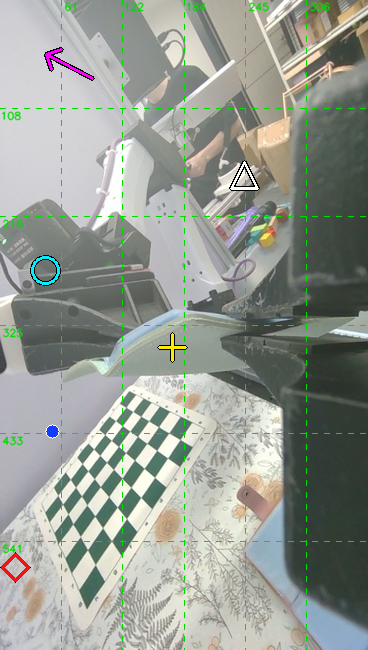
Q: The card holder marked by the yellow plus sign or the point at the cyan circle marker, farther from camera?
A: the point at the cyan circle marker
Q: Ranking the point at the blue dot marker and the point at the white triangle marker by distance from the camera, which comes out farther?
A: the point at the white triangle marker
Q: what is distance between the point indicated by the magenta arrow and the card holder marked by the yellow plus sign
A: 83.2 cm
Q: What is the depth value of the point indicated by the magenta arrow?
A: 67.6 cm
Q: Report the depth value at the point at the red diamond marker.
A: 60.1 cm
